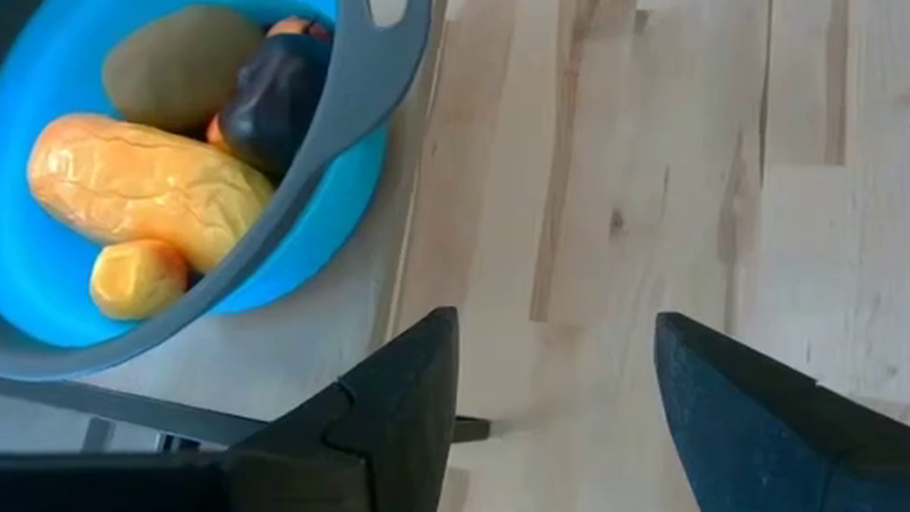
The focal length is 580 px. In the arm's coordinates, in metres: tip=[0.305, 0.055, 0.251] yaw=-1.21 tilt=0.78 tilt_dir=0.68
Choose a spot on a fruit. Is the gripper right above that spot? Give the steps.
Fruit: pixel (140, 190)
Where the gripper would land: (653, 421)
Error right in the image ≈ -0.161 m
Error up in the image ≈ 0.071 m
Image right, in the arm's axes = (cos(yaw), sin(yaw)) = (cos(-1.21), sin(-1.21)) = (0.353, -0.936)
Image up, in the arm's axes = (-sin(yaw), cos(yaw)) = (0.936, 0.353)
Move = error right * image right + error up * image up = -0.161 * (0.353, -0.936) + 0.071 * (0.936, 0.353) = (0.010, 0.176) m
Target = tip + move = (0.305, 0.055) + (0.010, 0.176) = (0.315, 0.231) m
Distance to move = sqrt(0.010^2 + 0.176^2) = 0.176 m
Lined up (within 0.02 m)? 0.176 >= 0.02, so no
